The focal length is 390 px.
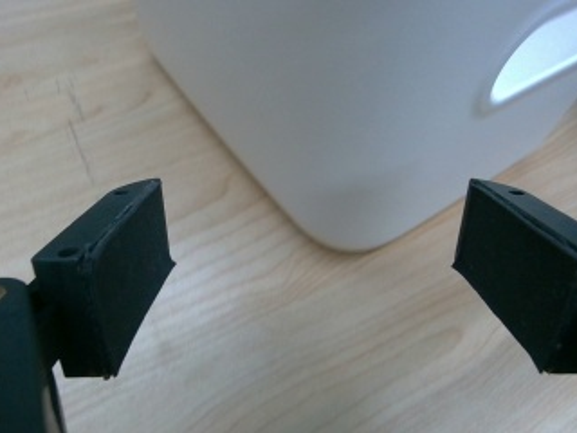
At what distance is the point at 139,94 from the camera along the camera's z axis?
0.880ft

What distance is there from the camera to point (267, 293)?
0.603ft

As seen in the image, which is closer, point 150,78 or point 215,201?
point 215,201

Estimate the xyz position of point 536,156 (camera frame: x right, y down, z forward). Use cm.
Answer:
(15.7, -3.8, 24.5)

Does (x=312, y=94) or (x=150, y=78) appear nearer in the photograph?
(x=312, y=94)

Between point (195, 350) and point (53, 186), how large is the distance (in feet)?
0.42

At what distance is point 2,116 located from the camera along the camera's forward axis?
0.25m

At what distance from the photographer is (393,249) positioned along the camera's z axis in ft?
0.65

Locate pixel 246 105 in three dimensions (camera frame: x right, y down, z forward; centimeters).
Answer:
(-1.9, -5.1, 17.9)

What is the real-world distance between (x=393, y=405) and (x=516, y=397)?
0.170 ft

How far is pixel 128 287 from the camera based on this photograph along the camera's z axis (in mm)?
76

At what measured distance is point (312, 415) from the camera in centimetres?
15.4

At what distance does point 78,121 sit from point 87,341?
0.22 meters

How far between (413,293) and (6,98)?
286 millimetres

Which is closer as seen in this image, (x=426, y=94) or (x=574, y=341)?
(x=574, y=341)

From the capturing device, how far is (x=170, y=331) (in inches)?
6.76

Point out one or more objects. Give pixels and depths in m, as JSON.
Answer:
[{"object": "white plastic bin", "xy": [341, 109], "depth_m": 0.131}]

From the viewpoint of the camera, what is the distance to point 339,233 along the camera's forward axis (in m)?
0.18
